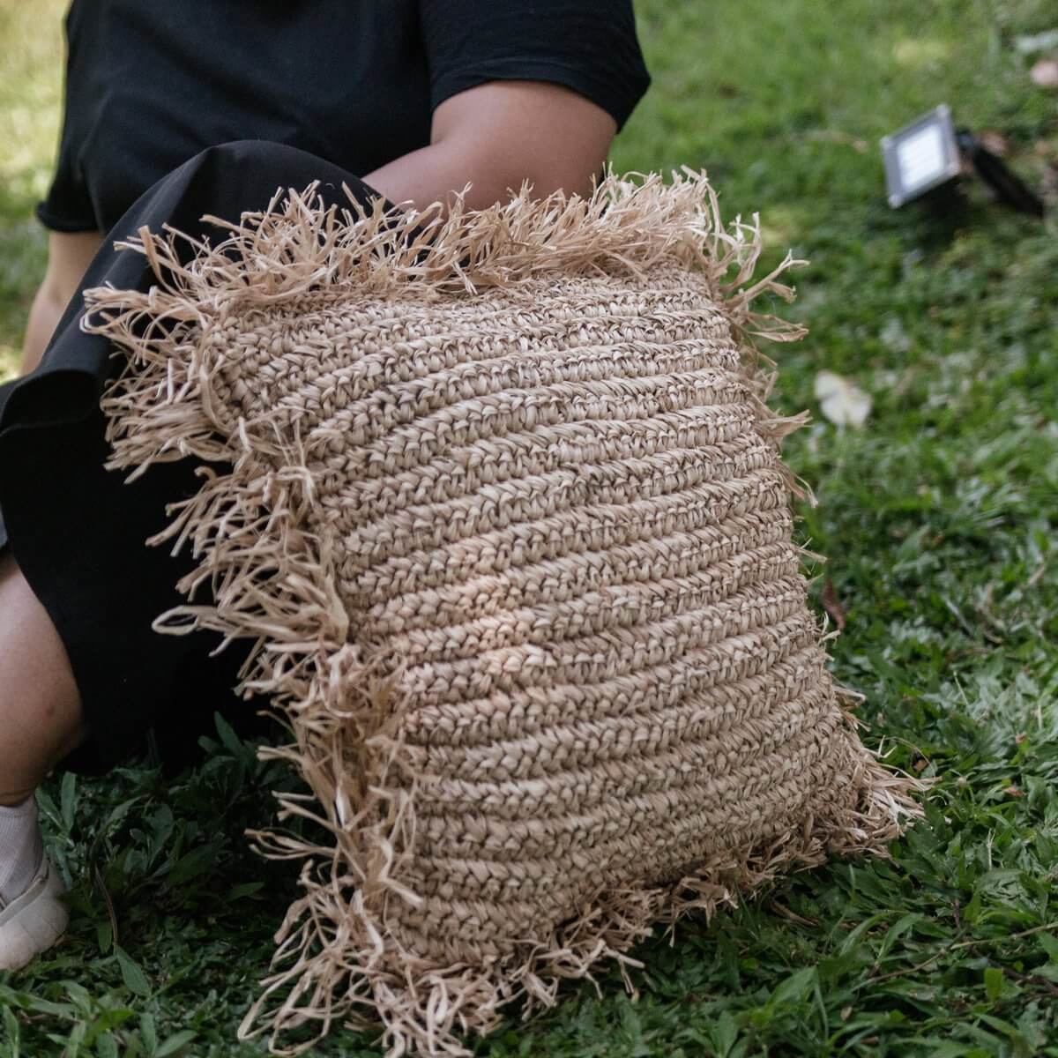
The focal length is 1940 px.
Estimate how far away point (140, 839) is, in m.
1.293
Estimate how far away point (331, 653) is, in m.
1.113
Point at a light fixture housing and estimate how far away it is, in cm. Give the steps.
Location: (920, 155)
Edge pixels: (890, 204), (950, 110)
Apparent span = sqrt((950 - 890)**2 + (204 - 110)**2) = 112 px
Physical span ~ 12.0 cm
Depth = focal length * physical span / apparent span = 1940 * 12.0 / 112 = 207.9 cm
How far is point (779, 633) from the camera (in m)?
1.209
